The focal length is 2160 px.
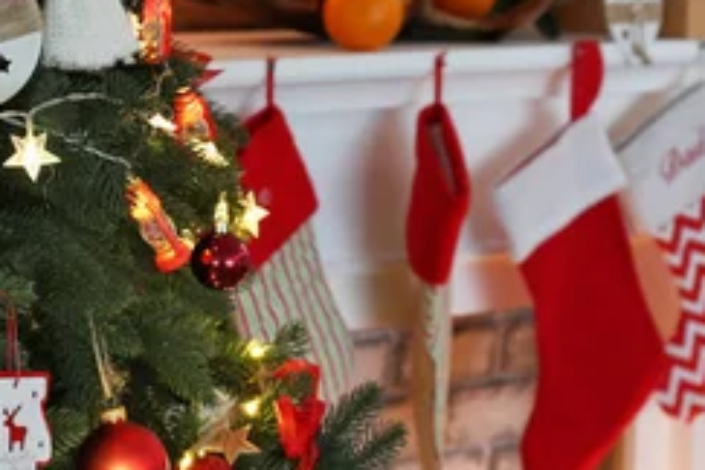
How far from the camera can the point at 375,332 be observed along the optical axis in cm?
272

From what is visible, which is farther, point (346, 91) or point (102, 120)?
point (346, 91)

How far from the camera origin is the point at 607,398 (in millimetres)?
2522

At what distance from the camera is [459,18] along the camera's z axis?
246 centimetres

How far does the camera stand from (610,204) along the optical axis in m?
2.51

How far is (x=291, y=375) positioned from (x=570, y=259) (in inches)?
33.6

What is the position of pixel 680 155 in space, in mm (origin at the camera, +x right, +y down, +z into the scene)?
(395, -96, 2607)

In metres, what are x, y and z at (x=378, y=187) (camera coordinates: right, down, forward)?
(0.03, -0.05, 2.43)

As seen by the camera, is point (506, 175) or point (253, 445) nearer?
point (253, 445)

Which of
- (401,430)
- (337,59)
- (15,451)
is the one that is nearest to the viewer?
(15,451)

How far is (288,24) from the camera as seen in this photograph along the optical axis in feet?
8.00

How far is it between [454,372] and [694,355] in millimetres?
350

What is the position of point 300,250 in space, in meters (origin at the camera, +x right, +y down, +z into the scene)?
(-0.05, 0.02, 2.25)

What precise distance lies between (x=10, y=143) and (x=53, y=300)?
0.11 meters

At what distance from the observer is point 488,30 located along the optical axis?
2.46m

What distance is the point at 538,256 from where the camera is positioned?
2.49 m

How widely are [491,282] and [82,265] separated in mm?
1141

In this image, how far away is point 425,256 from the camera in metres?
2.36

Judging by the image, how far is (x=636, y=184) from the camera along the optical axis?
2.58m

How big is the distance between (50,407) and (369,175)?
3.10ft

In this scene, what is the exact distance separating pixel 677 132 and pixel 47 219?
125cm

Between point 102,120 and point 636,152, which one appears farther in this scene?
point 636,152

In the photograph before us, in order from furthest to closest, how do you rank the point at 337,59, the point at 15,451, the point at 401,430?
the point at 337,59
the point at 401,430
the point at 15,451
